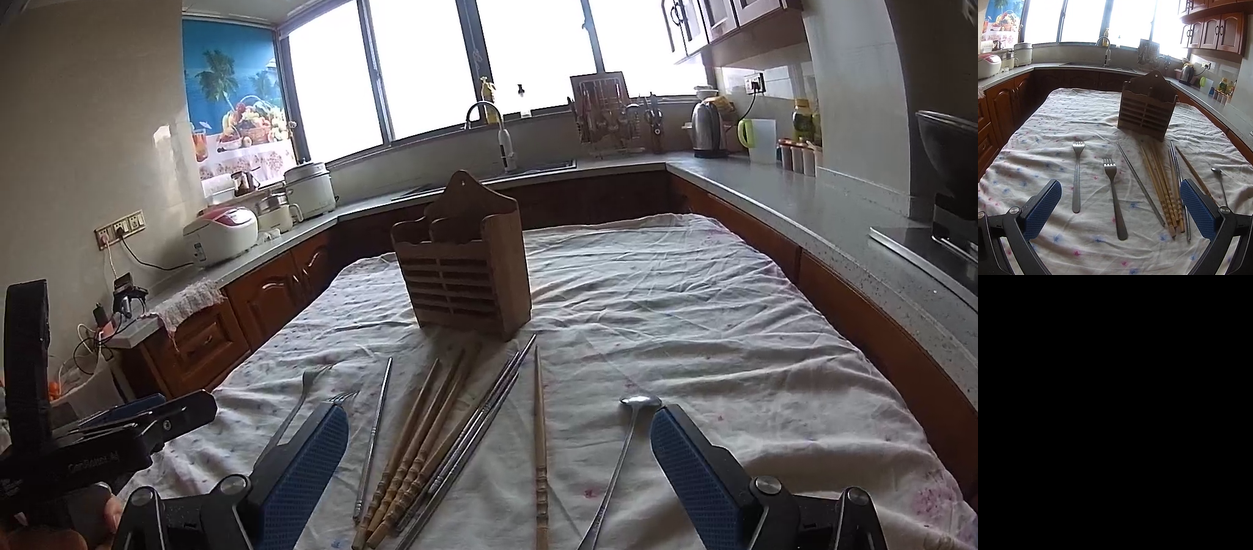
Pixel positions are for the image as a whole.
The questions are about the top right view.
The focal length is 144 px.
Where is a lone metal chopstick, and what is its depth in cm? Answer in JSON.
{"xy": [1139, 184], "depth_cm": 26.0}
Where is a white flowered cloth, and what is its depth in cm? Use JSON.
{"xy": [1080, 116], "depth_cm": 45.3}
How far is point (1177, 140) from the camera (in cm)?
42.5
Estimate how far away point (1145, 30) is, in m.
1.611
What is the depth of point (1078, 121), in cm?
42.2
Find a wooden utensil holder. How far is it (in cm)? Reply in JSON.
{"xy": [1146, 109], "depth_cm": 37.6}
